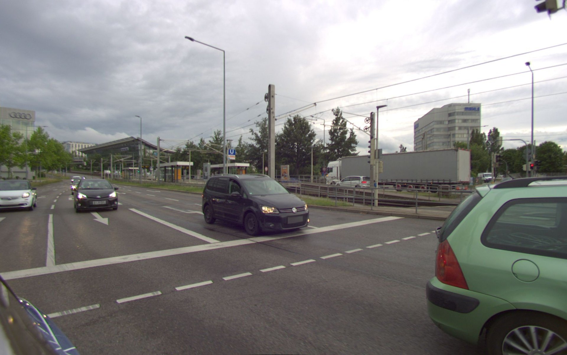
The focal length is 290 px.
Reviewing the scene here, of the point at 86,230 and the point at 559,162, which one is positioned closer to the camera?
the point at 86,230

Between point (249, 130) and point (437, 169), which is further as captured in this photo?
point (249, 130)

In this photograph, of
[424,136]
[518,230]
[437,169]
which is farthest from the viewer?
[424,136]

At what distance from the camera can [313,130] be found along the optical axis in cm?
5480

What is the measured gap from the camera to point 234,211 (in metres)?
8.40

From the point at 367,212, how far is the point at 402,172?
20.6 metres

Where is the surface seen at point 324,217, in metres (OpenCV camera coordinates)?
(1.75, 1.51, 11.24)

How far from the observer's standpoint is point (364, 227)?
908 cm

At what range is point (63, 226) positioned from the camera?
9717 millimetres

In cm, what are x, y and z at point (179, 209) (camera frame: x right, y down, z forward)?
(-511, 162, 1505)

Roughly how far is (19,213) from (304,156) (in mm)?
47997

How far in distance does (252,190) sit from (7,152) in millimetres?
44834

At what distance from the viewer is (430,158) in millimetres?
28098

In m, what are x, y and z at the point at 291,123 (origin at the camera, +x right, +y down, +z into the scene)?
(2.35, -9.73, 55.62)

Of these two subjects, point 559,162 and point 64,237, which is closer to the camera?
point 64,237

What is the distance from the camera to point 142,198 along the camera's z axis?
74.5 ft

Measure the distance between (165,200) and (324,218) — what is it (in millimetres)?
13547

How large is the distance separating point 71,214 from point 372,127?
24.5m

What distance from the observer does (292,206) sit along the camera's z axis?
7.68 metres

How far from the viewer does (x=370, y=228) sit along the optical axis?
9.03m

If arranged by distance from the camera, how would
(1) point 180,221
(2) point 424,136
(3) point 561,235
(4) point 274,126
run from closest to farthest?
(3) point 561,235 → (1) point 180,221 → (4) point 274,126 → (2) point 424,136

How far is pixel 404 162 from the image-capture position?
98.8ft

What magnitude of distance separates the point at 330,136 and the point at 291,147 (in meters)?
9.17
